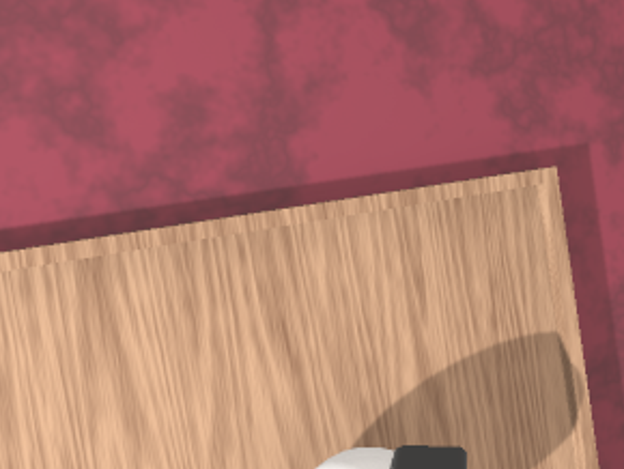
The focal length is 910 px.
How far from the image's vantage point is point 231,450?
0.359 meters

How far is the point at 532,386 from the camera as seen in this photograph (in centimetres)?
38.6

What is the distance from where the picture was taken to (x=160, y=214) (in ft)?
1.163

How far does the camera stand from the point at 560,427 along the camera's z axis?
38.9 cm

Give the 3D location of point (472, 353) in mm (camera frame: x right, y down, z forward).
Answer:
(68, 50, 380)

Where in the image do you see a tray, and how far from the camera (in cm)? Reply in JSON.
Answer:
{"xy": [190, 427], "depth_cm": 35.6}

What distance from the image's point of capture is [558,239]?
1.240 ft

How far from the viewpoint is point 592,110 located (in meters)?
0.393

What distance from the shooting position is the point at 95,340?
34.8 cm

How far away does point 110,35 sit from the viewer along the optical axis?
1.144 ft
